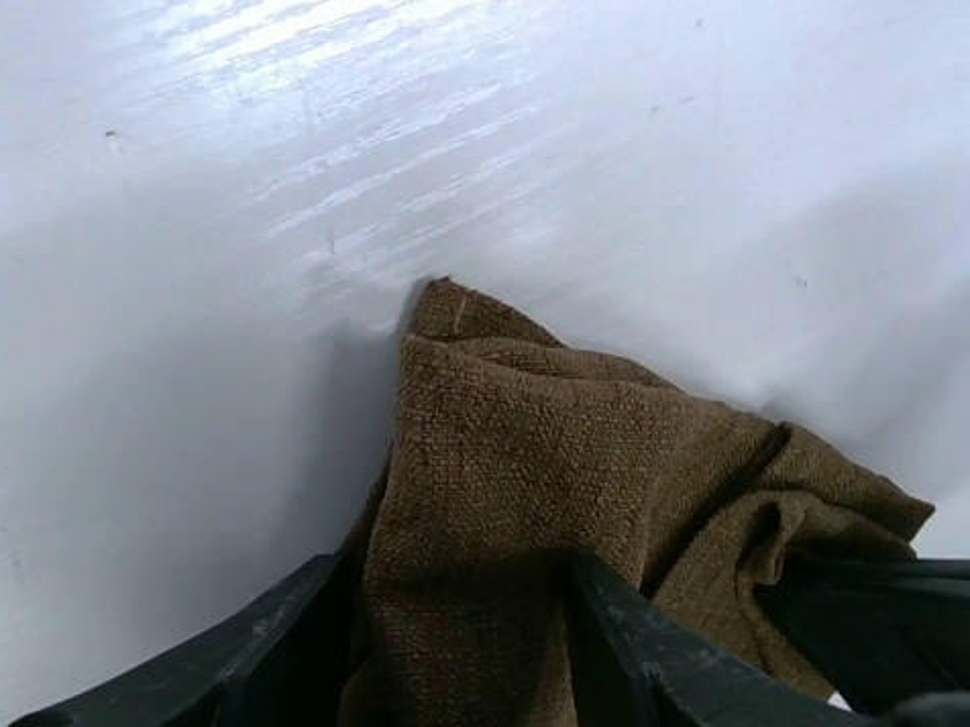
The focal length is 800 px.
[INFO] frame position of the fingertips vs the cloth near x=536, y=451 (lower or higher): lower
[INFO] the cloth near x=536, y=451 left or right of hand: right
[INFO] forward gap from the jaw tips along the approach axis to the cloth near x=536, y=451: 7 mm
